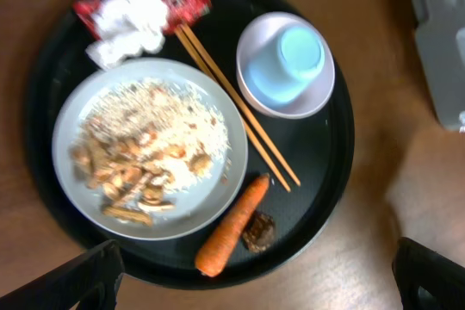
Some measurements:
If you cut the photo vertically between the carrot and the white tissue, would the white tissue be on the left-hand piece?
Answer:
yes
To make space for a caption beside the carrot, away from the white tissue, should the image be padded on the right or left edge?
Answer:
right
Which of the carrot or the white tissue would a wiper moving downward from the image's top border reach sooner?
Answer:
the white tissue
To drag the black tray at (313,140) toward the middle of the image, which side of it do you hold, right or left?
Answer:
left
